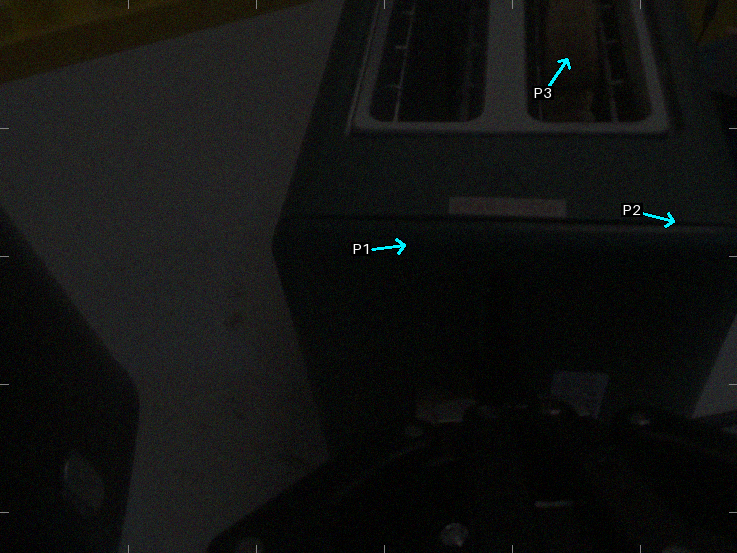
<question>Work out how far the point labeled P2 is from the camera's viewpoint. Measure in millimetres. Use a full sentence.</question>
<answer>From the look of it, the point labeled P2 is 173 millimetres from the camera.</answer>
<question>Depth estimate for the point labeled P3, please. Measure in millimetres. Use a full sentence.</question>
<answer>The estimated depth of the point labeled P3 from the camera is 216 millimetres.</answer>
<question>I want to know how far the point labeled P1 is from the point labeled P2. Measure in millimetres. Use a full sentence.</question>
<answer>The distance of the point labeled P1 from the point labeled P2 is about 66 millimetres.</answer>
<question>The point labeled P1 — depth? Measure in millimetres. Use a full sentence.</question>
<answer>In camera coordinates, the point labeled P1 has a depth of 182 millimetres.</answer>
